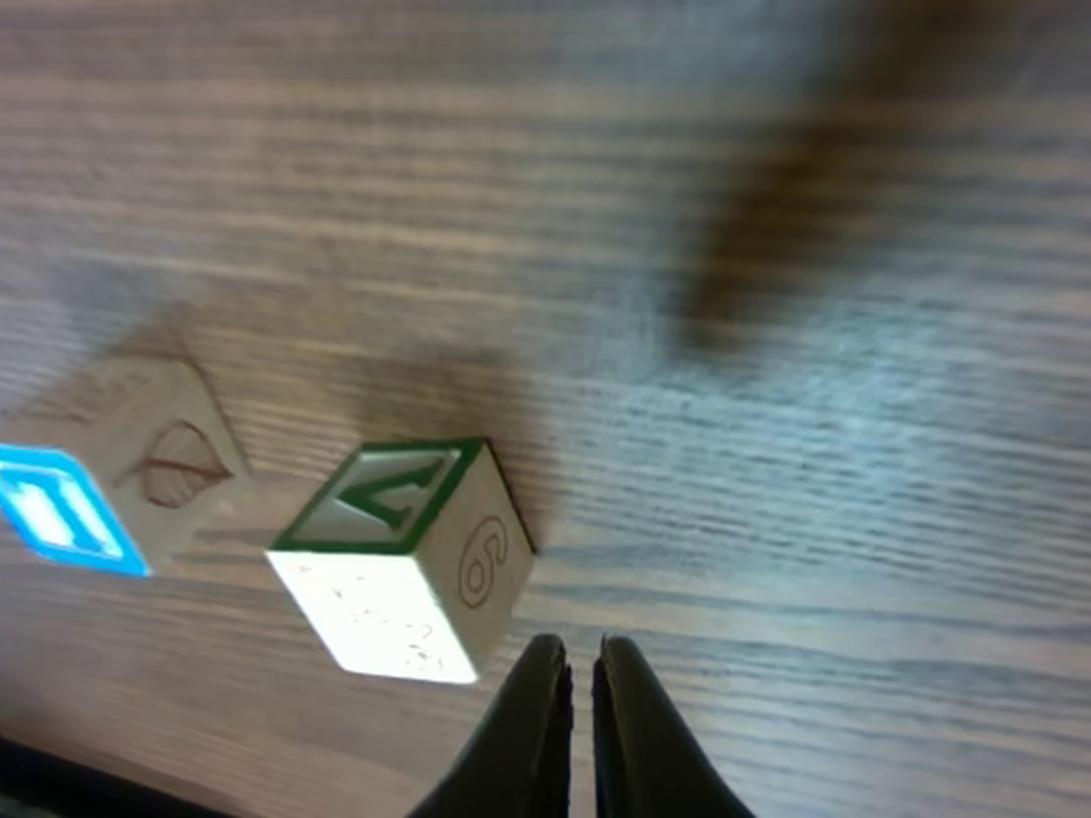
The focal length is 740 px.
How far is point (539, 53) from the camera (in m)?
0.093
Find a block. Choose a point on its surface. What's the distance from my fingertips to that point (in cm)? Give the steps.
Where the fingertips would meet: at (576, 676), depth ≈ 9.5 cm
Block: at (398, 555), depth ≈ 11.3 cm
Ahead = object depth - fingertip depth = 11.3 - 9.5 = 1.8 cm
Right of the fingertips ≈ -2.7 cm
Down from the fingertips ≈ -1.2 cm
Distance = √(ahead² + right² + down²) = √(1.8² + (-2.7)² + (-1.2)²) = 3.5 cm
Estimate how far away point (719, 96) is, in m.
0.090
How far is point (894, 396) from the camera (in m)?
0.105
